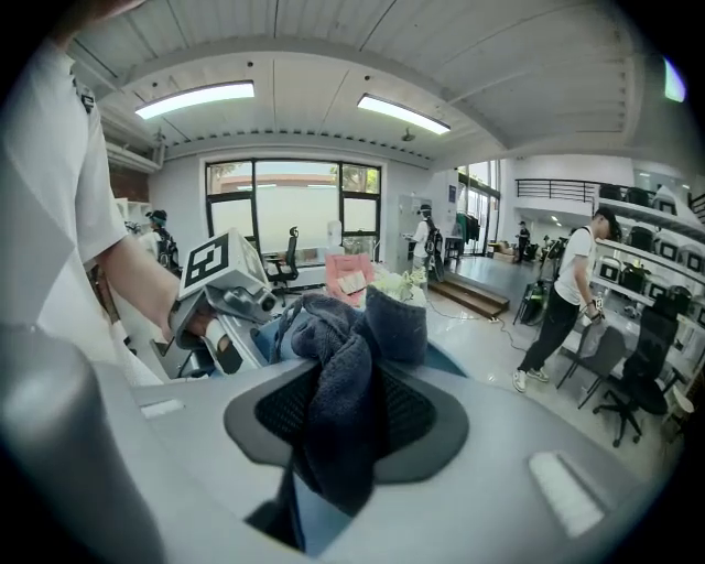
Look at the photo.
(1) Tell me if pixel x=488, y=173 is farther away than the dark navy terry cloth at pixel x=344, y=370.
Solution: yes
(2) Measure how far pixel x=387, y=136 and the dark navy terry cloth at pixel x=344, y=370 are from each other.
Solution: 3627 millimeters
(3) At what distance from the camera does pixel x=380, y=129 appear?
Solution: 2270 millimeters
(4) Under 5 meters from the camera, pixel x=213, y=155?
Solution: yes
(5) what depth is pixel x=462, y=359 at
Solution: 1417 millimeters
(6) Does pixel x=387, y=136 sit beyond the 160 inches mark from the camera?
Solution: no
